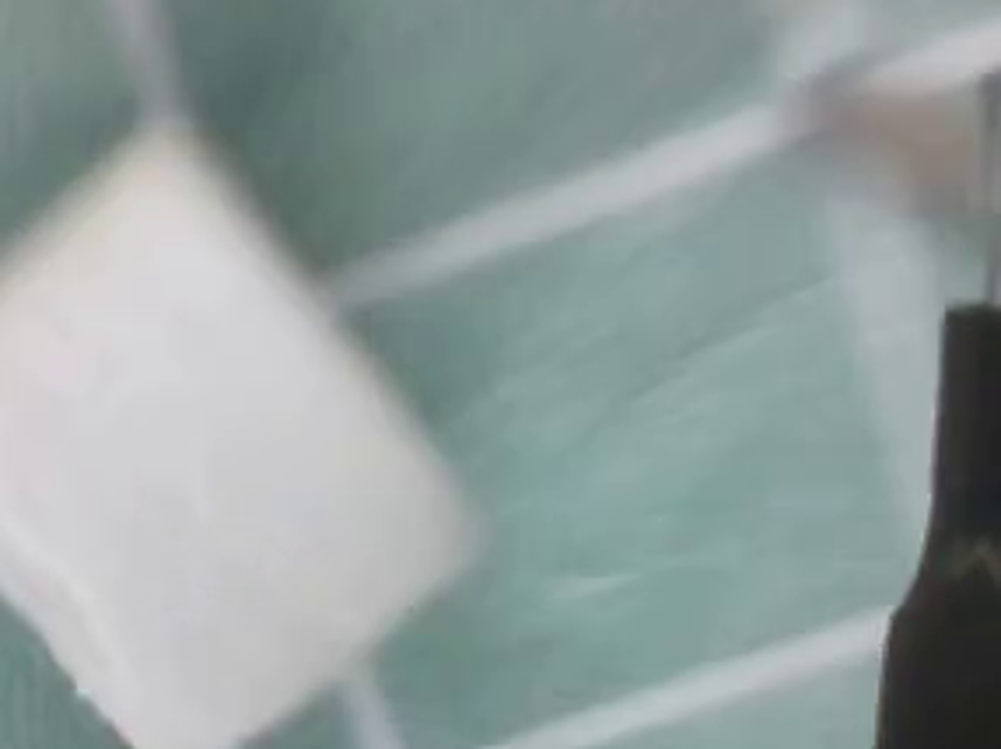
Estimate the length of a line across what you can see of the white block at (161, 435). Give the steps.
Real size: about 3.5 cm
Edges: (4, 251), (356, 663)
Size in pixels = sqrt((356 - 4)^2 + (663 - 251)^2) = 542 px
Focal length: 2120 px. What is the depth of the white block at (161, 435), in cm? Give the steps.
Depth = focal length * real size / size in pixels = 2120 * 3.5 / 542 = 13.7 cm
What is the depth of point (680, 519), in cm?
17.3
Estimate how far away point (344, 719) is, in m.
0.18
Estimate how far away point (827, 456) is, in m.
0.17
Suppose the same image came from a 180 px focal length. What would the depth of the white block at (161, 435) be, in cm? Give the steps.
Depth = focal length * real size / size in pixels = 180 * 3.5 / 542 = 1.2 cm
